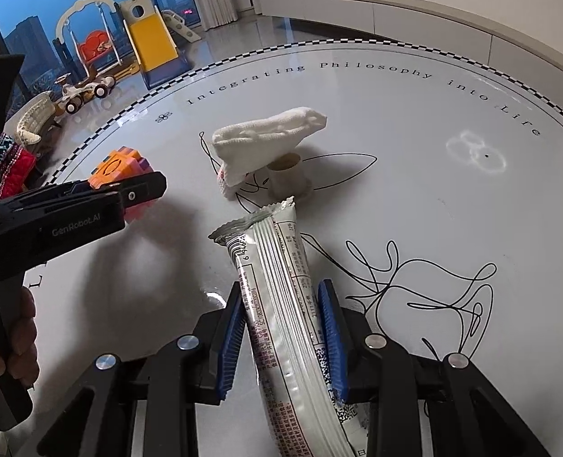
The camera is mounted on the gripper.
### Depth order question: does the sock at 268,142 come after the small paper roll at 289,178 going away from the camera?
no

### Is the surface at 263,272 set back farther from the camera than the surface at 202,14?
no

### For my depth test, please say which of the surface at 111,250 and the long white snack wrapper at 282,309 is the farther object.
The surface at 111,250, I'd say.

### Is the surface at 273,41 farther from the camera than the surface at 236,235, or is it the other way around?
That would be the surface at 273,41.

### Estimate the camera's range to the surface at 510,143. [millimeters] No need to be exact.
It's 184 mm away.

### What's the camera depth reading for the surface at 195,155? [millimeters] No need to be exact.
About 244 mm.

